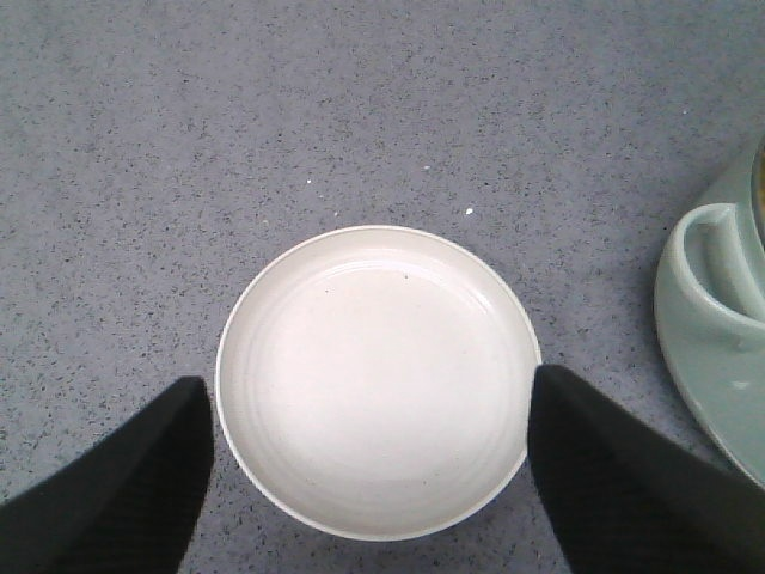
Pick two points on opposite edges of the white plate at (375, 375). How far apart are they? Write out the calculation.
Physical span ≈ 19.3 cm
Edges: (350, 537), (399, 228)
Span in the image = √((399 − 350)² + (537 − 228)²) = 313 px
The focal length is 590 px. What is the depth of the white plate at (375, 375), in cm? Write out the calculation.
Depth = focal length × physical span / span in the image = 590 × 19.3 / 313 = 36.4 cm
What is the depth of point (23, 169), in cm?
47.0
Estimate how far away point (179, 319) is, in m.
0.401
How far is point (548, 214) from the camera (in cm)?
44.5
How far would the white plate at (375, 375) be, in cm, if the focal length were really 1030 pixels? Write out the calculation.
Depth = focal length × physical span / span in the image = 1030 × 19.3 / 313 = 63.5 cm
